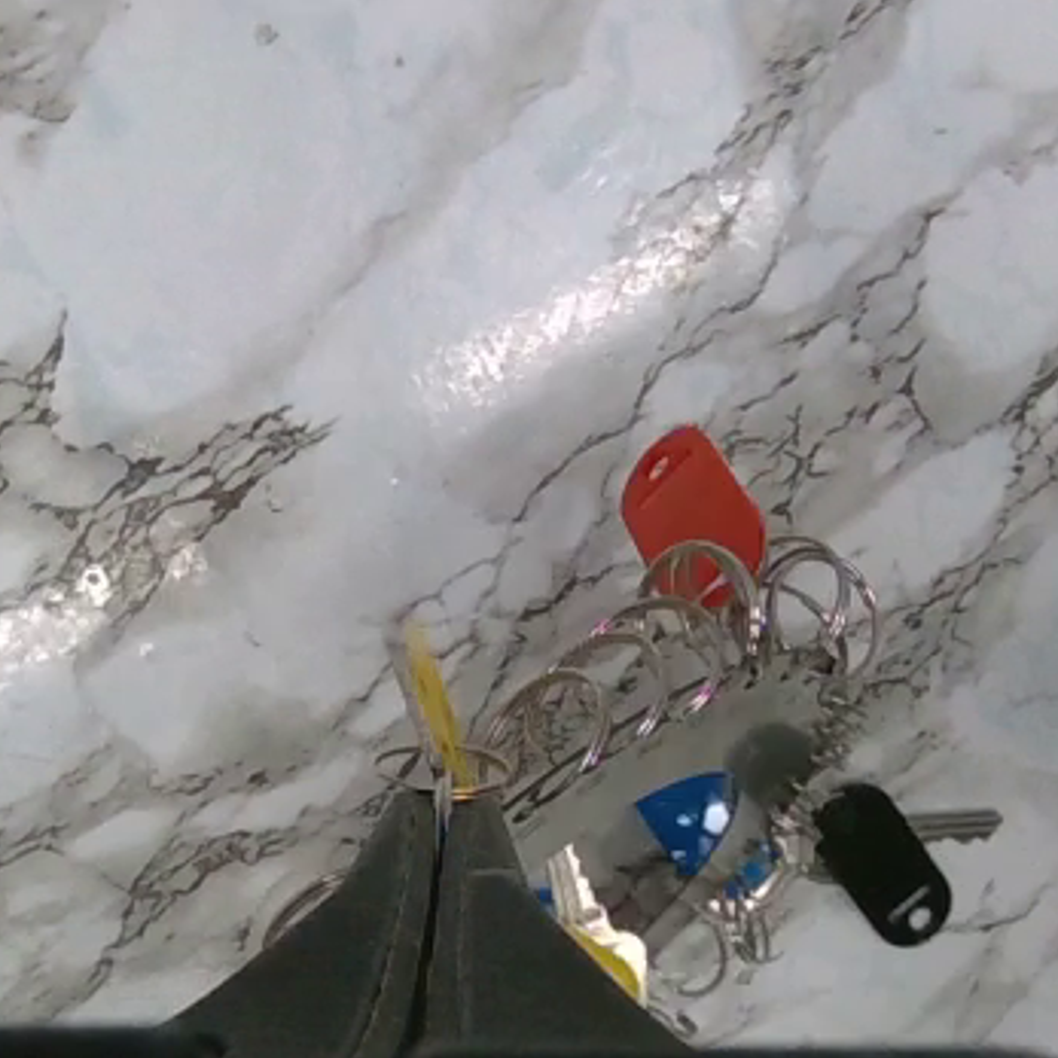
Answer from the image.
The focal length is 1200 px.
Prompt: Cutting away the image from the top down, is the black key near 873,855 gone before the red tag near 684,495?
A. yes
B. no
Response: B

Prompt: To carry the black key near 873,855 over to the yellow tag near 419,678, should the arm head toward the left side of the frame?
A. yes
B. no
Response: A

Prompt: Dragging the mouse pointer from the black key near 873,855 to the red tag near 684,495 in this image, which way would it move, left or right?
A. right
B. left
Response: B

Prompt: Suppose the red tag near 684,495 leans over sideways onto the yellow tag near 419,678. Which side of the red tag near 684,495 should be propped, right or left, camera's view?
A. right
B. left
Response: B

